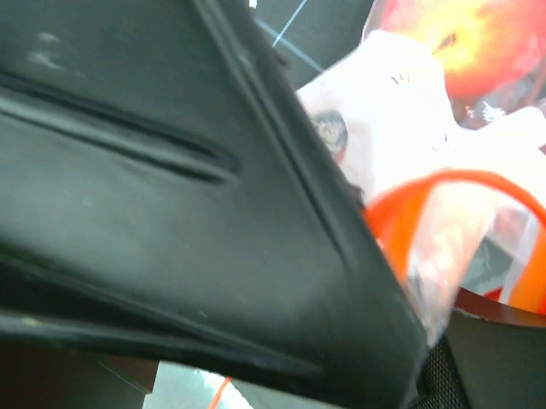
So how far away from us is the spot at pixel (79,371) in this picture? In inches, please. -> around 3 inches
Using depth, how far is the spot at pixel (79,371) from the spot at pixel (485,312)? In inches, please. -> around 3 inches
Guess how far the spot at pixel (111,364) is from the lens. In inches, please. -> around 3 inches
Give the 3D distance separating the spot at pixel (525,393) and the spot at pixel (173,367). In inches, please. -> around 16 inches
Camera distance of the spot at pixel (485,312)? In inches, please. -> around 3 inches
